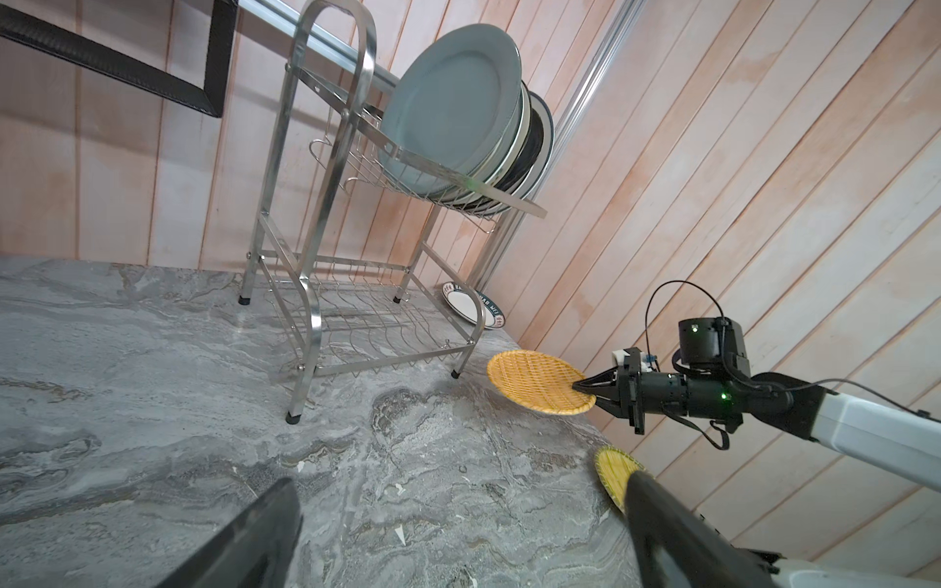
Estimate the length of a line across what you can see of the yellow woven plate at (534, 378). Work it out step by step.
True size ≈ 17.2 cm
Edge pixels: (487, 364), (595, 400)
Apparent size = √((595 − 487)² + (400 − 364)²) = 114 px
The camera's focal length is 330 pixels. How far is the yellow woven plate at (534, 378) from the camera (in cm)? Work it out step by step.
Depth = focal length × true size / apparent size = 330 × 17.2 / 114 = 49.8 cm
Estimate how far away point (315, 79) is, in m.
0.371
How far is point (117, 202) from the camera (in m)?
0.447
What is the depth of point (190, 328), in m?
0.436
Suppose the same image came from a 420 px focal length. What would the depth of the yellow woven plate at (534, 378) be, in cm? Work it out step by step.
Depth = focal length × true size / apparent size = 420 × 17.2 / 114 = 63.4 cm
